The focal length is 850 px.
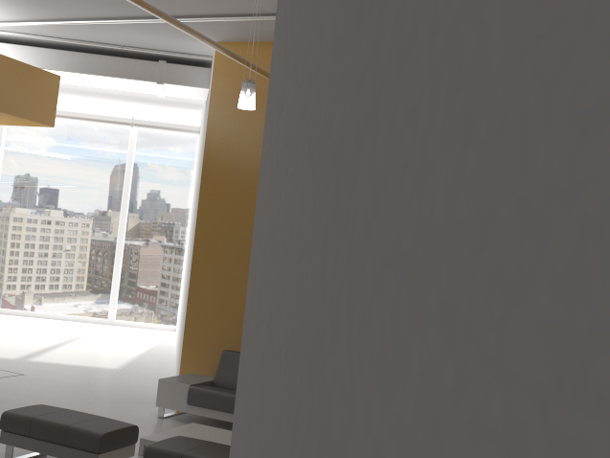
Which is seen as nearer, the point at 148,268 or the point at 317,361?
the point at 317,361

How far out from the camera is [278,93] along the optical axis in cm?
224

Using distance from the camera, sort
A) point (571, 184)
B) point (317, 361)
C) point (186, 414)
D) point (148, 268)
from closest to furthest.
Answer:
point (571, 184), point (317, 361), point (186, 414), point (148, 268)

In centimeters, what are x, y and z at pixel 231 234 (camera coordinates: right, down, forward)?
(-90, 6, 1034)

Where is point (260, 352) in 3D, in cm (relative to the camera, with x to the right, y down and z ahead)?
(-10, 29, 199)

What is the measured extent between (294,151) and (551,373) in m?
1.30

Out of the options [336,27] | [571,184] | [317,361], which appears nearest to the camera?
[571,184]

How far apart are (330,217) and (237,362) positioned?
8.65 meters

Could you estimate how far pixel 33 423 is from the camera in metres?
6.77

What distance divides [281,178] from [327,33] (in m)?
0.53

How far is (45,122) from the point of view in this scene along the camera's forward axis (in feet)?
35.8

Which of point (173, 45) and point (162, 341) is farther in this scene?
point (162, 341)

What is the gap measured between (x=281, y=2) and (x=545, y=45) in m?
1.96

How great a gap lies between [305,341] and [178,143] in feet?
57.3

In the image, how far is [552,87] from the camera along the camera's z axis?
1.80 feet

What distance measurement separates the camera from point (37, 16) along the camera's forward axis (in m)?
10.1

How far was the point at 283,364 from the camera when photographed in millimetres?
1599

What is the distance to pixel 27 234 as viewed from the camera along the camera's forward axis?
59.0 ft

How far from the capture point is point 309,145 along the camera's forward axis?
157cm

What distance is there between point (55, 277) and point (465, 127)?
18.2 metres

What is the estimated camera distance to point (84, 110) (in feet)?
58.1

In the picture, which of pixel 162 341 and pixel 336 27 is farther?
pixel 162 341

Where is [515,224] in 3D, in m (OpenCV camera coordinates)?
(0.14, 0.00, 0.58)
